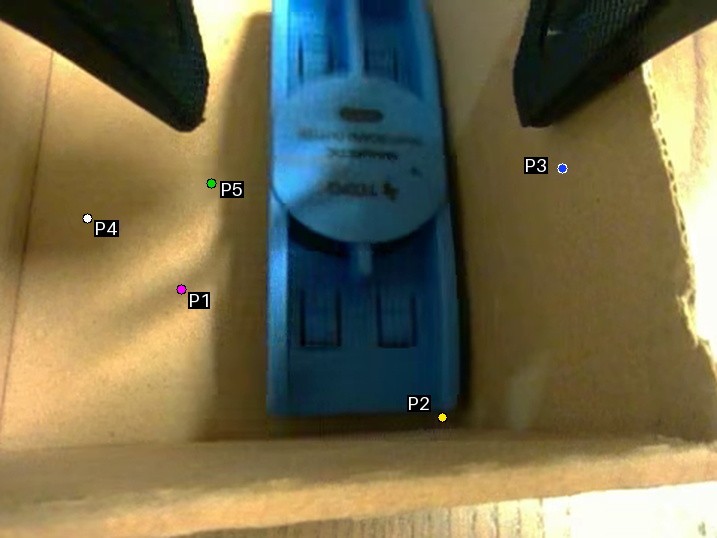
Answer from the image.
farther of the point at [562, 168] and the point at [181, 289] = The point at [181, 289].
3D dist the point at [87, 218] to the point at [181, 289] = 39 mm.
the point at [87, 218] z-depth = 155 mm.
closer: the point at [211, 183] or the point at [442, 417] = The point at [442, 417].
